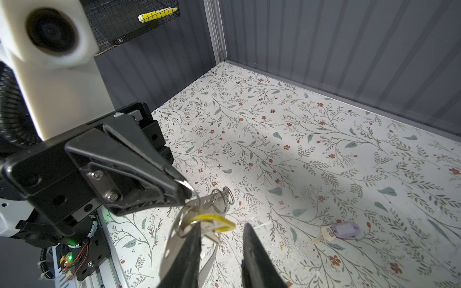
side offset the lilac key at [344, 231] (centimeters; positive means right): 23.3
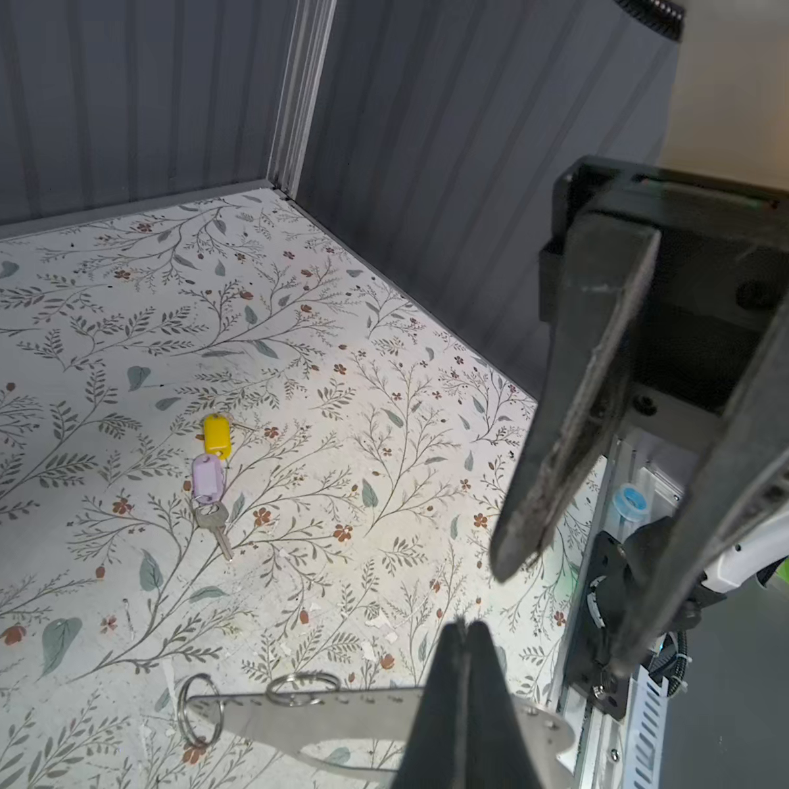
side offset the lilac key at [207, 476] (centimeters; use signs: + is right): -23.2
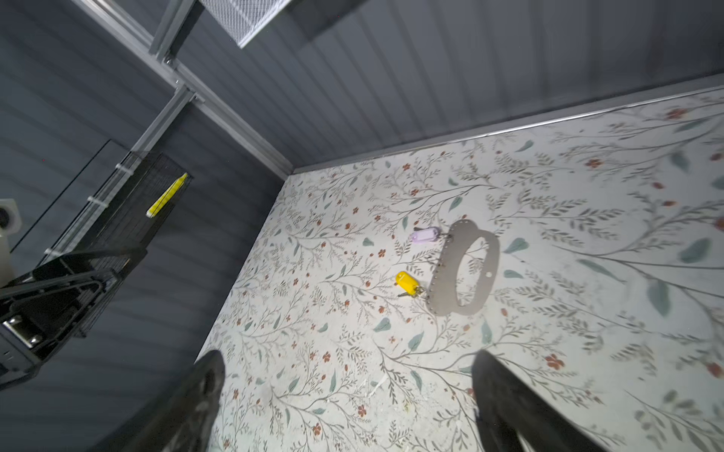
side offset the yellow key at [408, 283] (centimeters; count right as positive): 9.1
